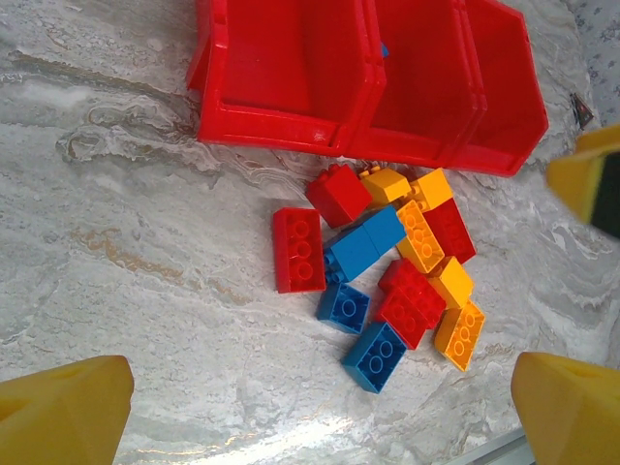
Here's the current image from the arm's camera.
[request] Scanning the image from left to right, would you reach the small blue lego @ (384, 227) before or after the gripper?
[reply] After.
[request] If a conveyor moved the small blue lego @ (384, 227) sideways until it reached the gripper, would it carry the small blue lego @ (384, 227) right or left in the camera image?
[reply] Left.
